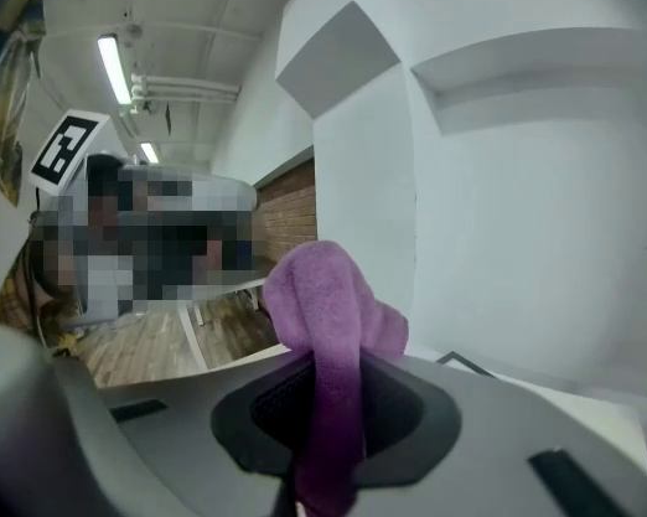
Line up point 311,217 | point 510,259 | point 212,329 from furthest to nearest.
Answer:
point 212,329
point 311,217
point 510,259

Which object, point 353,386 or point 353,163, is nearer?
point 353,386

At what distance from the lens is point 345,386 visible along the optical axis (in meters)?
0.086

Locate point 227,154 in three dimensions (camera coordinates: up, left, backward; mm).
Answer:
(1473, 1389, -2332)

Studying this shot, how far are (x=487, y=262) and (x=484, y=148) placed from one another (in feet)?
1.023

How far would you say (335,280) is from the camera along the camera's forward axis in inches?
3.82

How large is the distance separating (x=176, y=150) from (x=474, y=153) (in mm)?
5514

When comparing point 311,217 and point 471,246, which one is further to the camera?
point 311,217

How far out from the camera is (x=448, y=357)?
336mm

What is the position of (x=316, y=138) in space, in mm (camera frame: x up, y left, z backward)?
(454, 31, -636)

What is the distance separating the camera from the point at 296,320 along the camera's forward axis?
103 millimetres

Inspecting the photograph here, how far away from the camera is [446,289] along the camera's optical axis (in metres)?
0.510

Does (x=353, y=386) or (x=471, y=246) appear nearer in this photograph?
(x=353, y=386)

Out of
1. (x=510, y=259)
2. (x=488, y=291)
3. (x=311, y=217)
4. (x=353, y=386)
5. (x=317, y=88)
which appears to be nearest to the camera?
(x=353, y=386)

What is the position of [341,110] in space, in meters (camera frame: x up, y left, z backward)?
(0.477, -0.051, -0.510)

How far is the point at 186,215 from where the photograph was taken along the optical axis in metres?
0.109

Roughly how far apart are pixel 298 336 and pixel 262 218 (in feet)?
6.217

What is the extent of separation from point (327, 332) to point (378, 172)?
0.459 m

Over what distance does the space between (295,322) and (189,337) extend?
50.14 inches

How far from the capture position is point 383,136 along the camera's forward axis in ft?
1.340

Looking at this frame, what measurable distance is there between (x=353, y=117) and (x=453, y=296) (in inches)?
24.63

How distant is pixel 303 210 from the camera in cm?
117.9

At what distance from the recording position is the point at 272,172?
119.4 centimetres
